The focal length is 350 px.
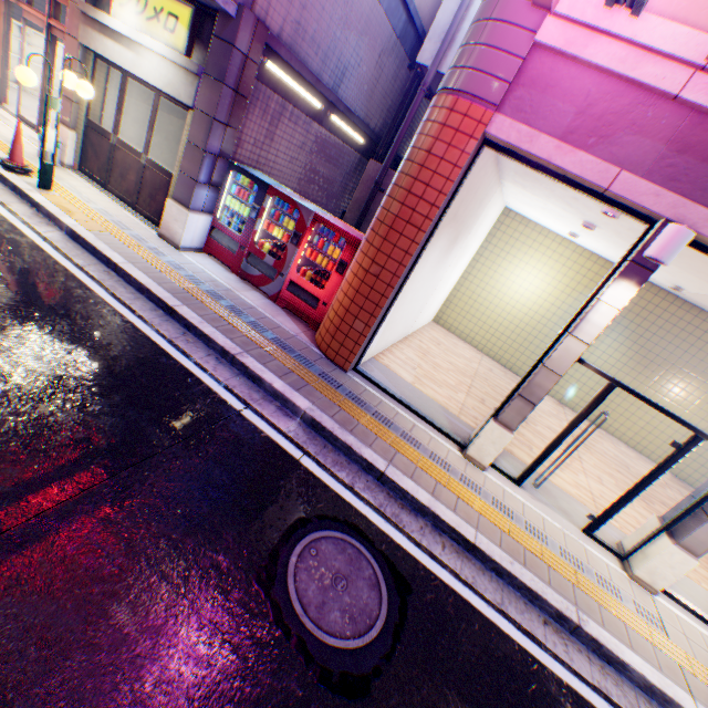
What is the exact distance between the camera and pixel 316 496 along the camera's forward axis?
4.11 m

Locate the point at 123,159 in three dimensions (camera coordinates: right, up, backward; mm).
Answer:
(-5207, 4383, -7992)

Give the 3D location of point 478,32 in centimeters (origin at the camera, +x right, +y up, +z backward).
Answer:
(166, 430, -473)

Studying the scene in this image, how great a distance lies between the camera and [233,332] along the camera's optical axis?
5.86 meters

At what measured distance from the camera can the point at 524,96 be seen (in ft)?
15.1

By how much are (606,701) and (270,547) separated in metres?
3.84

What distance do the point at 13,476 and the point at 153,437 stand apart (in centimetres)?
109

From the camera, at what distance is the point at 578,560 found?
5.07 meters

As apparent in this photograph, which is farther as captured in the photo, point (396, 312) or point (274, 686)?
point (396, 312)

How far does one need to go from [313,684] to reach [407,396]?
4.77m

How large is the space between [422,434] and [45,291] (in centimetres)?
592

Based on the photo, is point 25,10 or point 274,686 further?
point 25,10

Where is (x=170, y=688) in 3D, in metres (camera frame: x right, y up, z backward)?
(-1.18, -2.15, -2.27)

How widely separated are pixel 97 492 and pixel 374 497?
9.63ft

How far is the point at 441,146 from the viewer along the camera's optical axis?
508cm

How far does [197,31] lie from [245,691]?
9.40m

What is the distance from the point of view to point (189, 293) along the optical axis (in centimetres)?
625

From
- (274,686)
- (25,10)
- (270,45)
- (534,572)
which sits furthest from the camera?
(25,10)

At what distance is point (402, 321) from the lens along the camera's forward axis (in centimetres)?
821

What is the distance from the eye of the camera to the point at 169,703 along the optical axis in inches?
87.4

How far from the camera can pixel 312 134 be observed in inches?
359

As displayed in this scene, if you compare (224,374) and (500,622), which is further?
(224,374)

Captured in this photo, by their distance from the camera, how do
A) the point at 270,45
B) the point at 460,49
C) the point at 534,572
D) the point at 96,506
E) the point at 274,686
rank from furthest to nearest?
the point at 270,45
the point at 460,49
the point at 534,572
the point at 96,506
the point at 274,686
